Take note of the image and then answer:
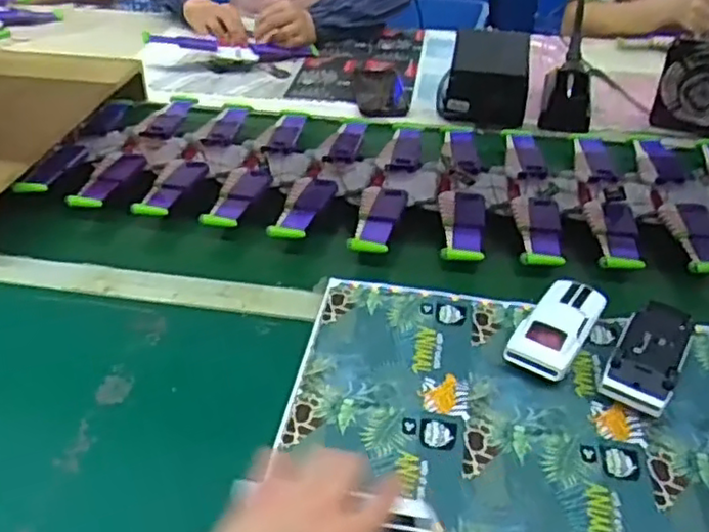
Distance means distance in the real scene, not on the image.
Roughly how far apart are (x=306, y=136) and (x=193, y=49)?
1.205 ft

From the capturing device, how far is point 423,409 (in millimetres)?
579

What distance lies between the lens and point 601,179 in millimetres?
836

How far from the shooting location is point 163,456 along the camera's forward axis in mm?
530

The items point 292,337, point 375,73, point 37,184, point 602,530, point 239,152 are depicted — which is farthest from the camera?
point 375,73

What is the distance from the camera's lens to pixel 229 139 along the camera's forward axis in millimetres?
908

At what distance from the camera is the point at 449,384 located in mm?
602

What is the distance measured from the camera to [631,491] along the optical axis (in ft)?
1.70

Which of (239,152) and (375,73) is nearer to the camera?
(239,152)

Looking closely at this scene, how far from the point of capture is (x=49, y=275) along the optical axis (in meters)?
0.70

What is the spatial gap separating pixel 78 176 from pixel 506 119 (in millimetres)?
605

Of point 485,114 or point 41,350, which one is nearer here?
point 41,350

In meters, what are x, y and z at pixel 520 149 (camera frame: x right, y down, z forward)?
(0.221, -0.155, 0.921)

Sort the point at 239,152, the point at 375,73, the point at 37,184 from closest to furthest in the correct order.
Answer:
1. the point at 37,184
2. the point at 239,152
3. the point at 375,73

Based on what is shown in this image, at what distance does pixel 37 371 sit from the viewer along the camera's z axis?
59.3 centimetres

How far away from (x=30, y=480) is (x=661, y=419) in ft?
1.64

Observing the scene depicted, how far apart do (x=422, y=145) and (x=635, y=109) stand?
1.324 feet

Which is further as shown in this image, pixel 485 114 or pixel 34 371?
pixel 485 114

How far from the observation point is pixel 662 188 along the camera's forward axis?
2.805ft

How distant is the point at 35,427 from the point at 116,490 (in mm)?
96

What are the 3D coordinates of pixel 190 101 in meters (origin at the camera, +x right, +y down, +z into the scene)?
(-0.240, -0.241, 1.013)

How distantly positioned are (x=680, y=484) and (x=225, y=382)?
0.37 meters

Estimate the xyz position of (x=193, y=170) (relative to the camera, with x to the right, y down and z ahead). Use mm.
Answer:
(-197, -117, 844)
